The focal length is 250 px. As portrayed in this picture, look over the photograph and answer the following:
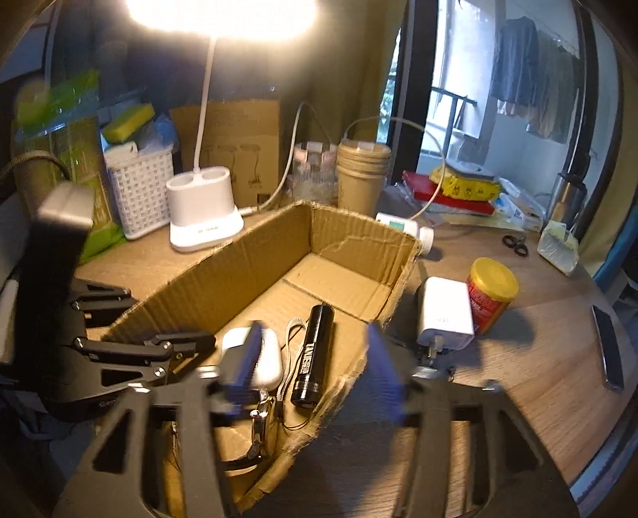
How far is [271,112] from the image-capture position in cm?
26.5

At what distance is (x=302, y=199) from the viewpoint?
33.8cm

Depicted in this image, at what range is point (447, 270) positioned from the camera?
283 millimetres

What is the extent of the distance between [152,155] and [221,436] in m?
0.326

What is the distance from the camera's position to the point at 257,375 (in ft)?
0.495

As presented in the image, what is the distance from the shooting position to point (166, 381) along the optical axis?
11.2 cm

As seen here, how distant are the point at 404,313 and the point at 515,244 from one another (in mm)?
306

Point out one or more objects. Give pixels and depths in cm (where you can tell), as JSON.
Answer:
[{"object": "earbud case", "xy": [263, 360]}, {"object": "phone", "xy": [608, 351]}, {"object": "yellow lid", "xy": [493, 293], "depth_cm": 17.1}, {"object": "white charger", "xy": [445, 315], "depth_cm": 17.2}]

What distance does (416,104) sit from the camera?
44.7 centimetres

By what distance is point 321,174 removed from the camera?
12.33 inches

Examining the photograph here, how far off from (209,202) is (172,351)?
0.219 metres

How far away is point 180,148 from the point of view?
0.306 meters

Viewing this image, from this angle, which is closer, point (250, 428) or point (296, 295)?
point (250, 428)

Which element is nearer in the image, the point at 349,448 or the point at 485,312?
the point at 349,448

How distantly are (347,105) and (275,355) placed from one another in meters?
0.424

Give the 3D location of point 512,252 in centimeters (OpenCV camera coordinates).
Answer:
(34.0, -1.5, 32.4)

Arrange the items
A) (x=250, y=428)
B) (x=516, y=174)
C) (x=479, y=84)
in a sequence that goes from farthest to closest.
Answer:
(x=516, y=174) → (x=479, y=84) → (x=250, y=428)

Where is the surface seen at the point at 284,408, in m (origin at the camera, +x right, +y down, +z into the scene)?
(-0.021, 0.105, 0.152)
